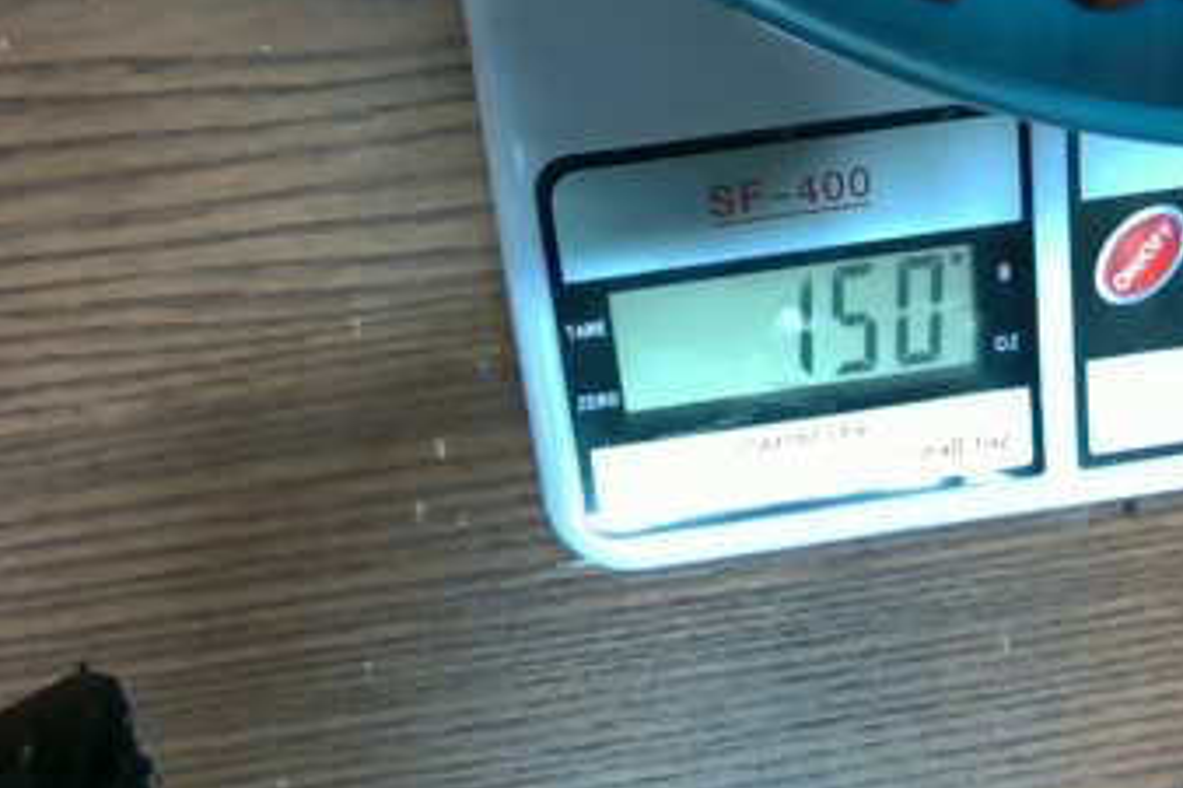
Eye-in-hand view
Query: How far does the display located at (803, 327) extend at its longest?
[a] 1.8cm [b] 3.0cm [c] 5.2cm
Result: c
